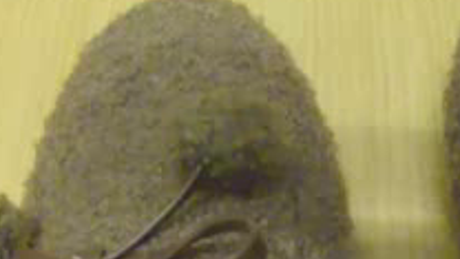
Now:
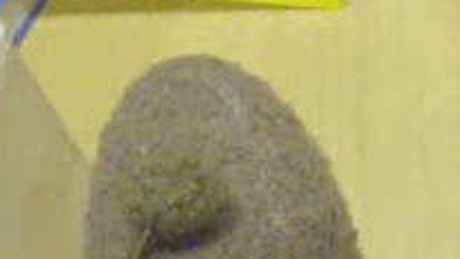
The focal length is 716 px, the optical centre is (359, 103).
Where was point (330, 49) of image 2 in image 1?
out of view
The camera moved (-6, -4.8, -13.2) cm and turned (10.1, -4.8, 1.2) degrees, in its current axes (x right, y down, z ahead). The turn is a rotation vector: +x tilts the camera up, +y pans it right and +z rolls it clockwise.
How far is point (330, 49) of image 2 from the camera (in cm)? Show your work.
Match in image 1: out of view, so can't triangulate
Depth ≈ 48.4 cm
